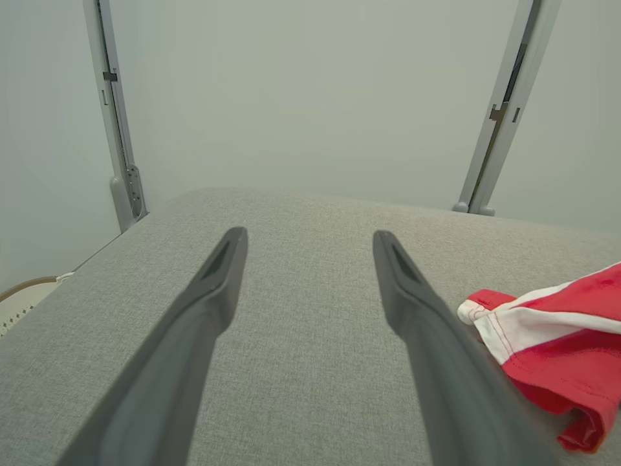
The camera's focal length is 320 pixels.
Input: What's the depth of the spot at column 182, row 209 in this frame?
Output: 47.7 centimetres
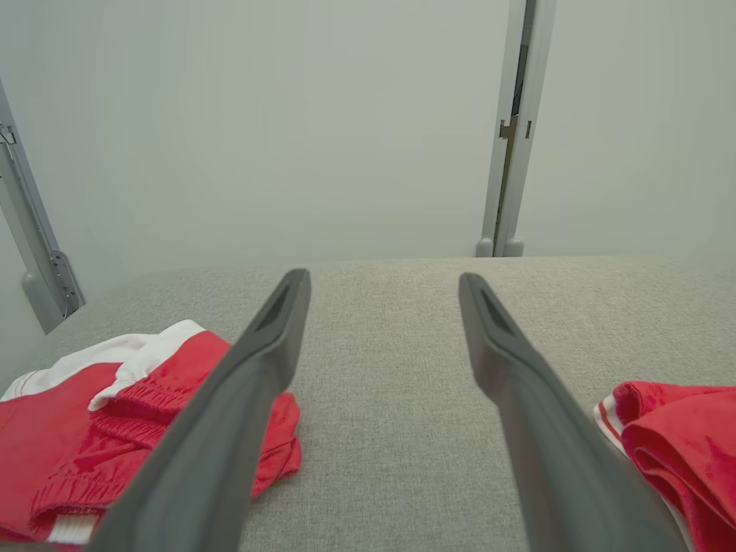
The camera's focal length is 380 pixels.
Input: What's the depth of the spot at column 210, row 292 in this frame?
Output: 42.6 centimetres
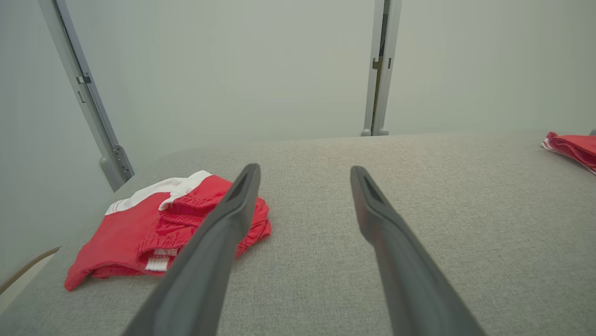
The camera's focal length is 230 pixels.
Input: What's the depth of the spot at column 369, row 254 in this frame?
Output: 24.5 centimetres
